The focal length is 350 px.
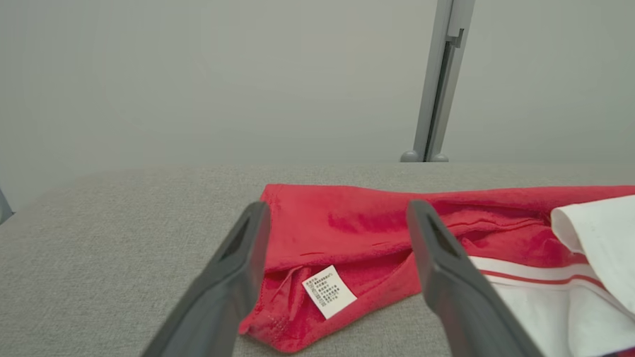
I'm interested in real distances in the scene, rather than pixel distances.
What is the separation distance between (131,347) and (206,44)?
577 mm

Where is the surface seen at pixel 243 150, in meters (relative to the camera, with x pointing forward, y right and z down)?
(0.776, -0.161, -0.060)

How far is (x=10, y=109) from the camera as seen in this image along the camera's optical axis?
723mm

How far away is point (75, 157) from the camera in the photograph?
0.783 metres

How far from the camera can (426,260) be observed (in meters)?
0.085

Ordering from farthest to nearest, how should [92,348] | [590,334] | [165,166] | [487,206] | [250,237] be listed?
[165,166]
[487,206]
[92,348]
[590,334]
[250,237]

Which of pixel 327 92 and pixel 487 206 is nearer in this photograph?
pixel 487 206

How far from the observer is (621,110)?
703 mm

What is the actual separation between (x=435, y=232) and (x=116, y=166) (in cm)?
84.3

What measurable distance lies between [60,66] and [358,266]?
28.52 inches

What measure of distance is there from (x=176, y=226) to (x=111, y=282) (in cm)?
7.3

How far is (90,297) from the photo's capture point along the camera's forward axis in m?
0.258

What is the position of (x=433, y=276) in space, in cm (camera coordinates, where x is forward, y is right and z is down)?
(8.0, 2.7, 2.3)

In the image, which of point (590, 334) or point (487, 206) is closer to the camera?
point (590, 334)

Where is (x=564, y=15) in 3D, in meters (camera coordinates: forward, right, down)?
(0.614, 0.468, -0.312)

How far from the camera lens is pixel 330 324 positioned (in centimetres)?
21.7

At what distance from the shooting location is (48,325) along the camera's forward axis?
0.240 m

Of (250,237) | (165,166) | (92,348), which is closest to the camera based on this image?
(250,237)

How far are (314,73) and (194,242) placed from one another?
477mm

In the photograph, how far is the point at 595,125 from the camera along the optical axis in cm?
72.3

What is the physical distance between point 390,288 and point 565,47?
69.0cm

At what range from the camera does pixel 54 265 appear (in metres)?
0.291

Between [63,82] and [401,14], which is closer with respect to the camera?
[401,14]
